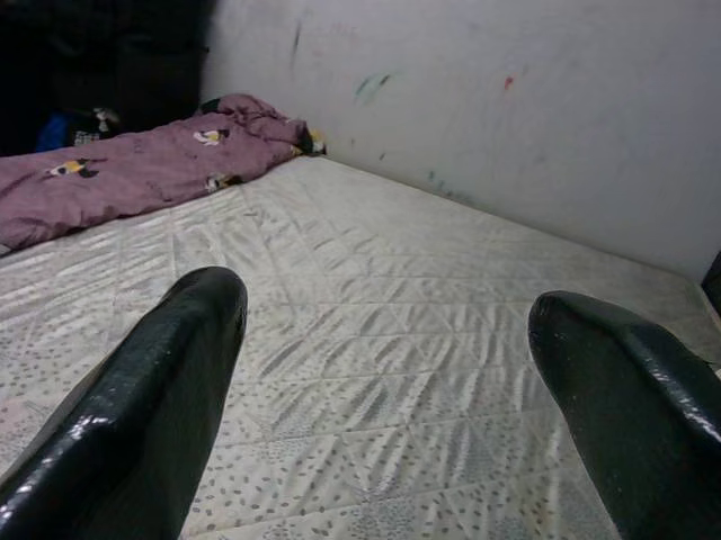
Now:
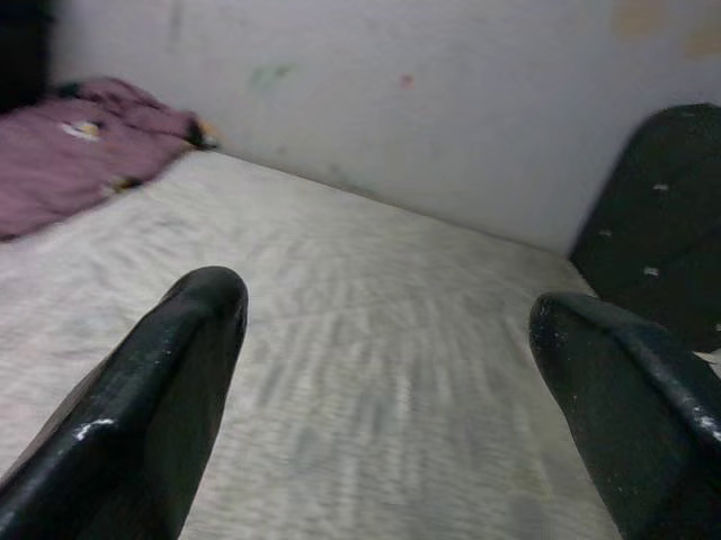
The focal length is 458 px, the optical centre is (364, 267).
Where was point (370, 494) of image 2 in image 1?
[335, 472]
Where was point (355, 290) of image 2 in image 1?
[408, 287]
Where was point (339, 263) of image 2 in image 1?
[402, 261]
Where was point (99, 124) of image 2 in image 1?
[224, 132]
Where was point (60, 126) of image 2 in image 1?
[192, 133]
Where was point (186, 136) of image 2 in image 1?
[295, 142]
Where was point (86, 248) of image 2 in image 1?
[176, 228]
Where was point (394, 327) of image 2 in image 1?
[435, 327]
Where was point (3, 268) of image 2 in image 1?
[109, 237]
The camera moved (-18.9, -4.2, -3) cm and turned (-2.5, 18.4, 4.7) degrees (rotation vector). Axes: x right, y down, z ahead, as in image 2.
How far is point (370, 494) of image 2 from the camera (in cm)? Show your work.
In image 1: (335, 472)
Lens distortion: small
Without the rotation = (335, 472) rotated by (2.5, -18.4, -4.7) degrees = (199, 470)
Shift in x = 199 - 370 = -171 px
Pixels from centre = 199 - 364 = -165 px
Depth = (focal length * move right - pixels from centre * move ahead) / shift = (458 * (-18.9) - (-165) * (-3)) / (-171) = (-8656.2 - 495) / (-171) = -9151.2 / (-171) = 53.5 cm
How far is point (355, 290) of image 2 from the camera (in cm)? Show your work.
In image 1: (408, 287)
Lens distortion: small
Without the rotation = (408, 287) rotated by (2.5, -18.4, -4.7) degrees = (260, 269)
Shift in x = 260 - 355 = -95 px
Pixels from centre = 260 - 364 = -104 px
Depth = (focal length * move right - pixels from centre * move ahead) / shift = (458 * (-18.9) - (-104) * (-3)) / (-95) = (-8656.2 - 312) / (-95) = -8968.2 / (-95) = 94.4 cm
